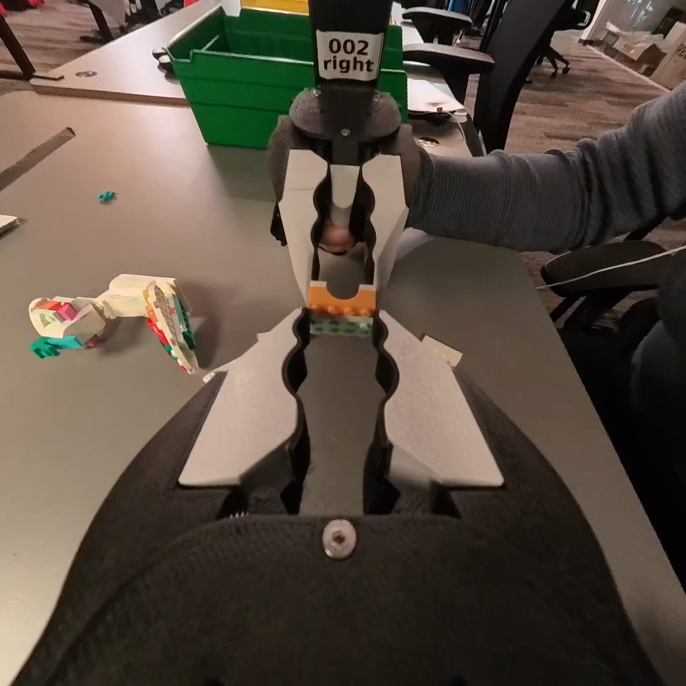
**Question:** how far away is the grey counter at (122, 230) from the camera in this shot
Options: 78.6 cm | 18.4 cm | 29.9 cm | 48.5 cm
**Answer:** 29.9 cm

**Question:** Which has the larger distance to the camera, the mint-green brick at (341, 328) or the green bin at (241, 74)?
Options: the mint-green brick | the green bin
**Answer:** the green bin

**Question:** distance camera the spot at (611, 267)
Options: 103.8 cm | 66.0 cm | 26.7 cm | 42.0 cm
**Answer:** 42.0 cm

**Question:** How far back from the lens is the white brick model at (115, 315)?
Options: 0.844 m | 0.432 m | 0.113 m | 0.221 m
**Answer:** 0.221 m

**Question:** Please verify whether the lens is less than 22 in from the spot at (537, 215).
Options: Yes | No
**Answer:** Yes

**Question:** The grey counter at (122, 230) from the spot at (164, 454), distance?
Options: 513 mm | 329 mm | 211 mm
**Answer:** 329 mm

